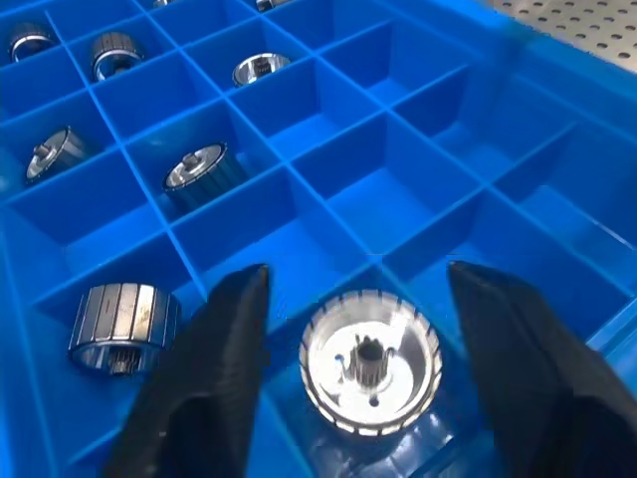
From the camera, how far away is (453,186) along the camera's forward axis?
15.8 centimetres

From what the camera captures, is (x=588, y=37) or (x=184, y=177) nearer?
(x=184, y=177)

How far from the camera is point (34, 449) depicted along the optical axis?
0.09 meters

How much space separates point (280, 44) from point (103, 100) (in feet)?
0.34

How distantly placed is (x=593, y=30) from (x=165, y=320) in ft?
1.10

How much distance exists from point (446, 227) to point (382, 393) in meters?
0.07

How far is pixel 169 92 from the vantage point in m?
0.22

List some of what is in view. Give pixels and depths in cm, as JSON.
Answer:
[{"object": "shiny roller", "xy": [369, 361], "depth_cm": 10.6}]

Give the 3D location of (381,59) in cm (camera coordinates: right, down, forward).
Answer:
(3.6, -10.5, 22.2)

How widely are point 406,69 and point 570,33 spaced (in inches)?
5.86

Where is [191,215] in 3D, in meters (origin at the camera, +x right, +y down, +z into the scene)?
(-0.049, -0.010, 0.150)

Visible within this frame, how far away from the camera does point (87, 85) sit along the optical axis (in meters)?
0.21

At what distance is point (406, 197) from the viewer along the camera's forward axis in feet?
0.59

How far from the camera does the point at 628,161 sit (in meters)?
0.14

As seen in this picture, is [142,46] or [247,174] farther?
[142,46]

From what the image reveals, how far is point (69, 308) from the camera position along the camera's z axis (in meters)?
0.14

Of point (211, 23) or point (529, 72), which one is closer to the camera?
point (529, 72)

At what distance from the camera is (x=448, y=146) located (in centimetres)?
19.4
